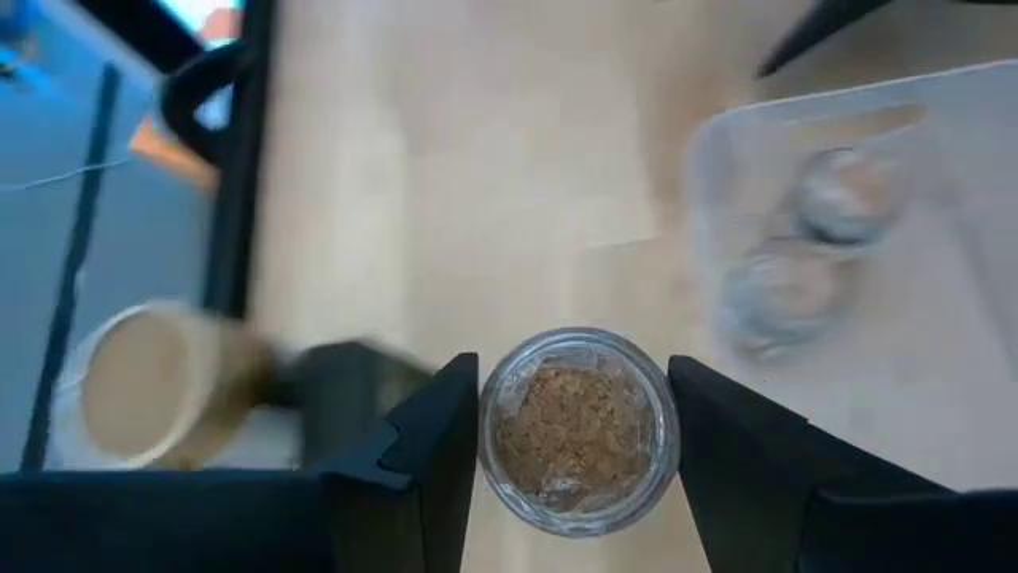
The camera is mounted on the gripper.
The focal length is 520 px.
(1) How wide does the small squat jar measure (m)? Digits only.
Solution: 0.034
